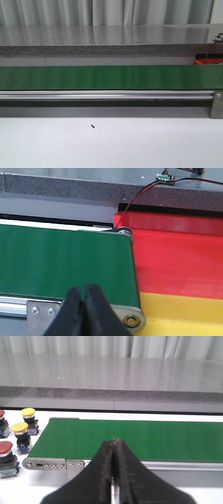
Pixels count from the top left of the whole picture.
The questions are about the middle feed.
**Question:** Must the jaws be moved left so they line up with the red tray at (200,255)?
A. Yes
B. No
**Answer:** B.

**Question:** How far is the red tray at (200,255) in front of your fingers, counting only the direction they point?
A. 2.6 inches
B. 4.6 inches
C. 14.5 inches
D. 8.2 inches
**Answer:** C.

